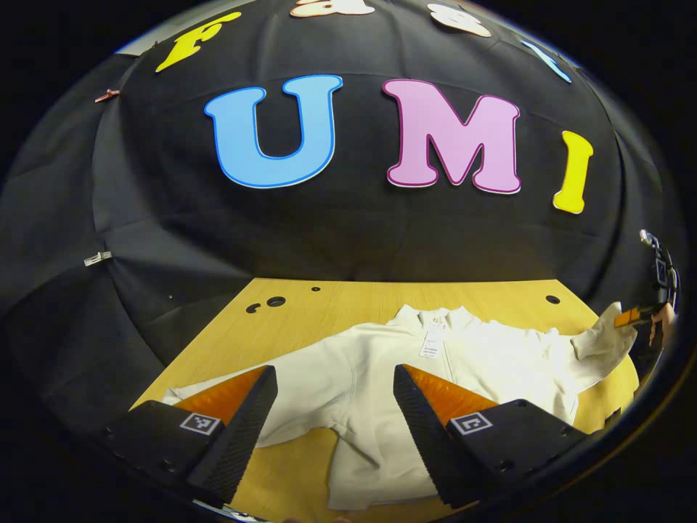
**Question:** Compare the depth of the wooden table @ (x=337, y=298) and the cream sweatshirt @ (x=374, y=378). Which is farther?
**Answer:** the wooden table

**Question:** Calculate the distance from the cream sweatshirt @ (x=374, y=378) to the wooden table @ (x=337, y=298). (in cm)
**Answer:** 30.8 centimetres

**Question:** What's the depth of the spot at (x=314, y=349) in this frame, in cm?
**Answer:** 42.9 centimetres

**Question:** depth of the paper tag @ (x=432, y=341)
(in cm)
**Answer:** 41.9 centimetres

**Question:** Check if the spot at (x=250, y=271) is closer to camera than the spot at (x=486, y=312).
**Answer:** no

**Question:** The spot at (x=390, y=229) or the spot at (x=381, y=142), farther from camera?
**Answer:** the spot at (x=390, y=229)

